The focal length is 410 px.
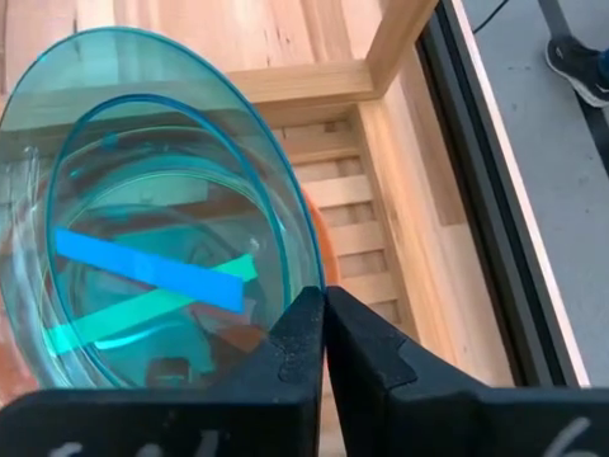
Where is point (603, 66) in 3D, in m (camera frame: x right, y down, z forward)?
(0.960, -0.520, 1.356)

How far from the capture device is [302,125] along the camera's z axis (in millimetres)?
231

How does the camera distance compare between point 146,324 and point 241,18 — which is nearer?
point 146,324

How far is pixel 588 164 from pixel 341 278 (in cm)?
146.1

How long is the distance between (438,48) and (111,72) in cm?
19.1

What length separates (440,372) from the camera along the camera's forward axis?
64mm

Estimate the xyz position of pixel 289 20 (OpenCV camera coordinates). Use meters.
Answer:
(-0.009, -0.130, 0.257)

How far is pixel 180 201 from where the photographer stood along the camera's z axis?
0.465ft

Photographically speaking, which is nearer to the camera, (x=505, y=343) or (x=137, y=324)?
(x=137, y=324)

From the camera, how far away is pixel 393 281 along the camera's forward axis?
217mm

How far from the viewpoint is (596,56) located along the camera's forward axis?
55.43 inches

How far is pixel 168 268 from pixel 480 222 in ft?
0.56

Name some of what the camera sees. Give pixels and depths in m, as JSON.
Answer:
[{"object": "translucent cyan plate", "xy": [138, 255], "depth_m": 0.146}]

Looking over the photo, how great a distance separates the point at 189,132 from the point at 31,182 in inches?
2.72

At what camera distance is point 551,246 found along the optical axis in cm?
125.2

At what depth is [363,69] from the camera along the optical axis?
222mm

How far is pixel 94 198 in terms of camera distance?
149mm

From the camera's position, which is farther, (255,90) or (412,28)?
(255,90)
